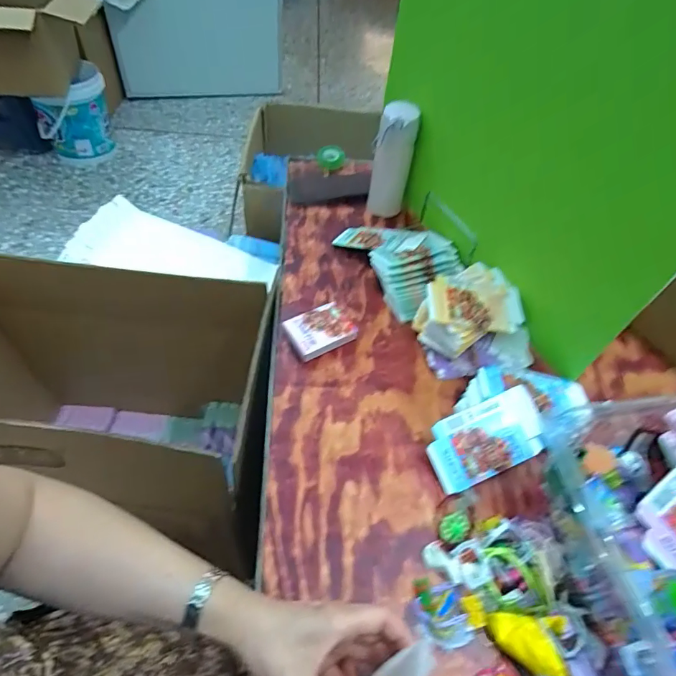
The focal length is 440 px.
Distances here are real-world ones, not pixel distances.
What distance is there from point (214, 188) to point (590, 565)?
187.6 cm

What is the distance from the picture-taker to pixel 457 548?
1.561 ft

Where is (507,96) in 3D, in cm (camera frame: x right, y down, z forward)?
(34.7, -49.6, 89.5)

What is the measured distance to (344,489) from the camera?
51.8cm

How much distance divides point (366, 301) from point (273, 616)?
47.9cm

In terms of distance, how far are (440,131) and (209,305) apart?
618 millimetres

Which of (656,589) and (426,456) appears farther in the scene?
(426,456)

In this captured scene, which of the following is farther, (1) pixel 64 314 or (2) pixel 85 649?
(1) pixel 64 314

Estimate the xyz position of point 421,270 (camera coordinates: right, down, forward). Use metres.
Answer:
(0.136, -0.109, 0.709)

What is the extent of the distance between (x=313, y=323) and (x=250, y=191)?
0.548 metres

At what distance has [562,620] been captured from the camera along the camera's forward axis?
0.429 m

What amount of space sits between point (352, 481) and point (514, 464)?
0.657 feet

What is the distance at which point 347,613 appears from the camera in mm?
333

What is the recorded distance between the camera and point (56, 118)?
180.6 cm

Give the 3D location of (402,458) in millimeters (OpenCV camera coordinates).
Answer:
(82, 151, 549)

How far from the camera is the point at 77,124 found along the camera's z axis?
1.801m

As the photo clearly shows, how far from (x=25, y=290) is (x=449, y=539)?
2.551 feet

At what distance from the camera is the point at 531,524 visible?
0.490 meters

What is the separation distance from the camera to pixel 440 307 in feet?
1.995

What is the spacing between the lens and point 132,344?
0.865 m

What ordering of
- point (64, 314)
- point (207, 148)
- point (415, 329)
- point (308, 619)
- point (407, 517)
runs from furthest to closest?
point (207, 148)
point (64, 314)
point (415, 329)
point (407, 517)
point (308, 619)

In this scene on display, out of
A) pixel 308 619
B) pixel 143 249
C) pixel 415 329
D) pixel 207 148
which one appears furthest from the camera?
pixel 207 148
